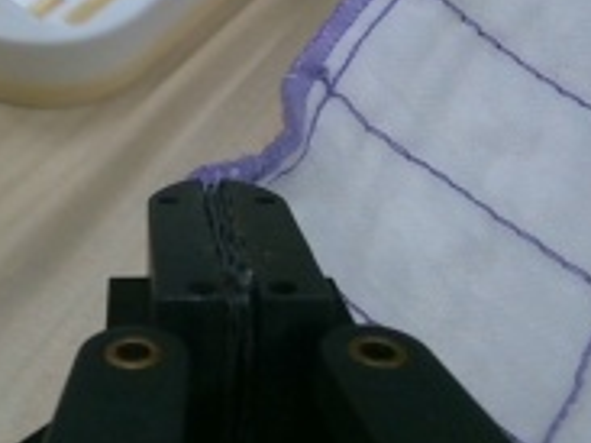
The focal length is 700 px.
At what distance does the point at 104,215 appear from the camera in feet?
0.53

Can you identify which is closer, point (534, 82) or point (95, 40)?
point (95, 40)

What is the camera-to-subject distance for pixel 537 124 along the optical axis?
20.0 centimetres

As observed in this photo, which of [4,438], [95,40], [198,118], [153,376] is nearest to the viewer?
[153,376]

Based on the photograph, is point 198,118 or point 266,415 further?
point 198,118

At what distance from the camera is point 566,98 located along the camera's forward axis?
206 millimetres

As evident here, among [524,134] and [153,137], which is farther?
[524,134]

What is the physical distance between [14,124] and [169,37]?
47 millimetres

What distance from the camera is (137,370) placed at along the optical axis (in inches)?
2.67

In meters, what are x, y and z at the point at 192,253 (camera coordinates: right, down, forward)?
(-0.013, 0.004, 0.088)

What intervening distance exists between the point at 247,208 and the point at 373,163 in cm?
8.4

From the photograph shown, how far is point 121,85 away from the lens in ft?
0.58

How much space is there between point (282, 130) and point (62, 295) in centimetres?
7.0

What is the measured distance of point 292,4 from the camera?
0.675ft

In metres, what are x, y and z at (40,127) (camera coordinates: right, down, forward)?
(-0.064, -0.024, 0.168)

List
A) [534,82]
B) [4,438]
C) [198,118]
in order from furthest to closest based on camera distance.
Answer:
[534,82]
[198,118]
[4,438]

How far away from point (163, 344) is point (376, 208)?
11.0 centimetres

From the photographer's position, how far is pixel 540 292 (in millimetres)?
176

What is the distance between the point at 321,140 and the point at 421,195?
0.091 feet

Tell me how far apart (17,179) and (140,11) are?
0.163 ft

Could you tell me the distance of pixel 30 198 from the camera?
6.22 inches

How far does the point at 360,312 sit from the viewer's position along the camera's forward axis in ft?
0.53

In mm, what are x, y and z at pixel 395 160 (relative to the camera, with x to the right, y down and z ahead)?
(24, -16, 183)
